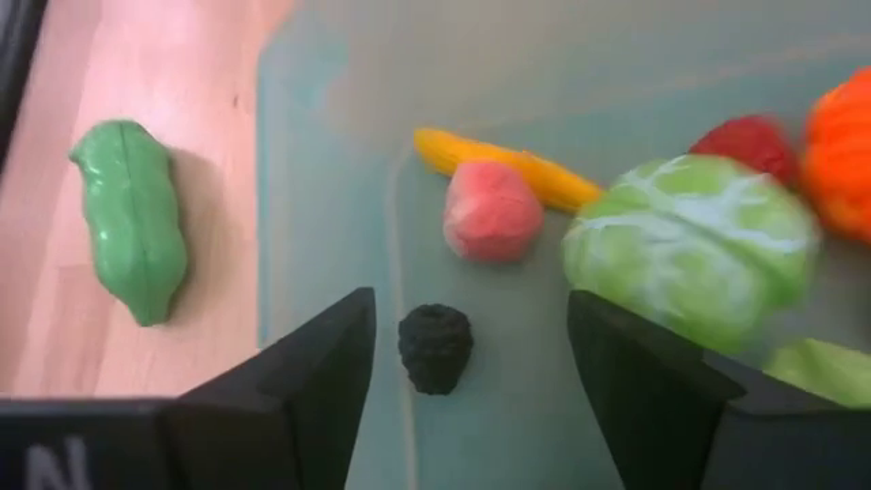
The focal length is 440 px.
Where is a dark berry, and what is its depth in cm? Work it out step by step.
Pixel: (437, 342)
Edges: (436, 305), (436, 394)
Size in the image = 394 - 305 = 89 px
Physical size ~ 2.7 cm
Depth = focal length * physical size / size in the image = 440 * 2.7 / 89 = 13.3 cm
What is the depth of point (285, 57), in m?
0.197
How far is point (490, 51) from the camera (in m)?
0.176
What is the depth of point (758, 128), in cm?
12.0
